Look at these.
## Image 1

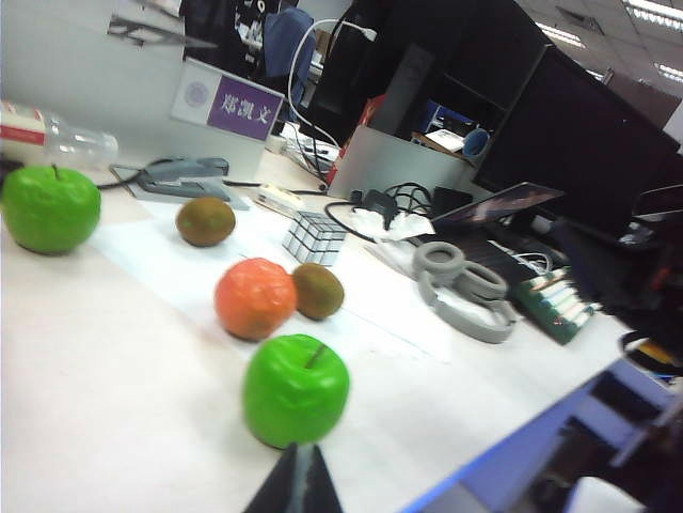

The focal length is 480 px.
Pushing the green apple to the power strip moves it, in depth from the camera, farther
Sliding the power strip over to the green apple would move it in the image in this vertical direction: down.
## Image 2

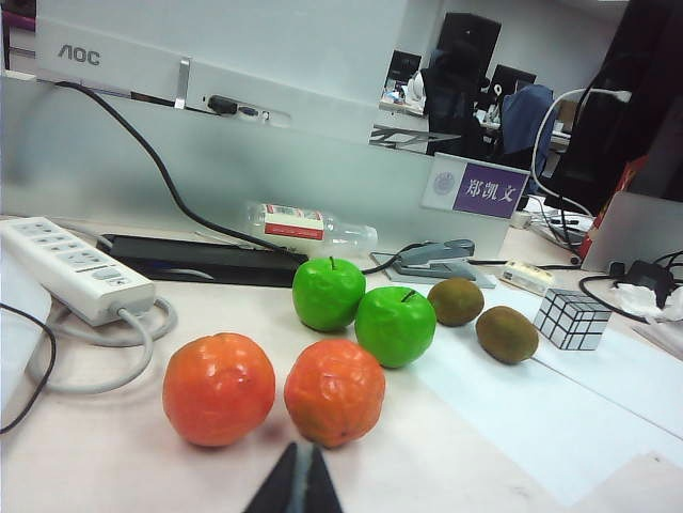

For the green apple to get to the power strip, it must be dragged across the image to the left.
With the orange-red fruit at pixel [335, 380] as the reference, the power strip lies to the left in the picture.
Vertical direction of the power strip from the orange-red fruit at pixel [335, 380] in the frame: up
